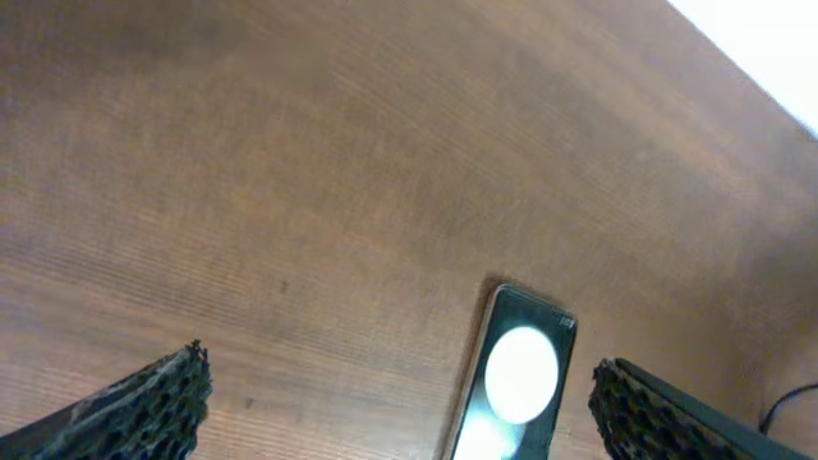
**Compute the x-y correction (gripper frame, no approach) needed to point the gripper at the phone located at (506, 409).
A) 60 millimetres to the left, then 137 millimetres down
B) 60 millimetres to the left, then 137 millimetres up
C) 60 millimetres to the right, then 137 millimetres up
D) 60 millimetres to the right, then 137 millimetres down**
D

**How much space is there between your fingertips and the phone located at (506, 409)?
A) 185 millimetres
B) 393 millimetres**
A

